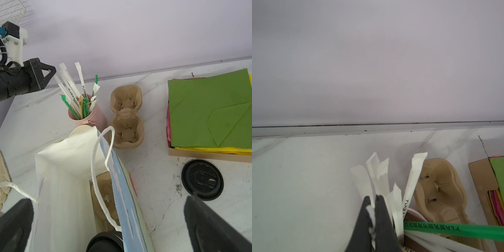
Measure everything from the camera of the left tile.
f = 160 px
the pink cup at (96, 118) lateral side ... left
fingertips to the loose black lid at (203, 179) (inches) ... 15.1
